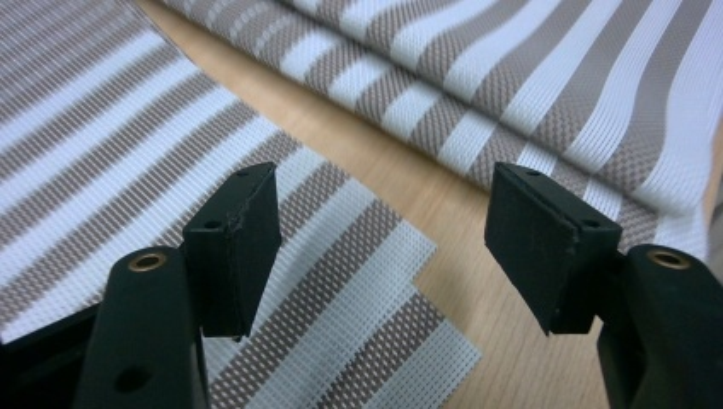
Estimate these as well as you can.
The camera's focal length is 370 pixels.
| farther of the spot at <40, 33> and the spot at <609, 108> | The spot at <40, 33> |
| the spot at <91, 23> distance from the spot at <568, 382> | 24 cm |
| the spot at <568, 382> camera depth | 11 cm |
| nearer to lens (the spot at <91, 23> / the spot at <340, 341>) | The spot at <340, 341> |
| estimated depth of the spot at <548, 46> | 14 cm |
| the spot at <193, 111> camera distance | 15 cm |
